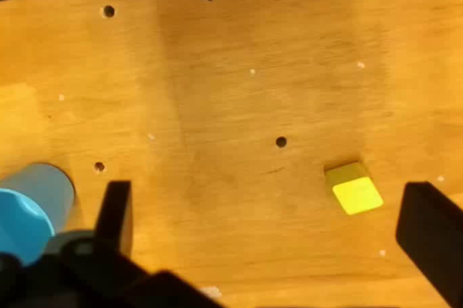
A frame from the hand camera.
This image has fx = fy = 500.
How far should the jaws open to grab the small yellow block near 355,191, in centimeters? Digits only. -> 2.9
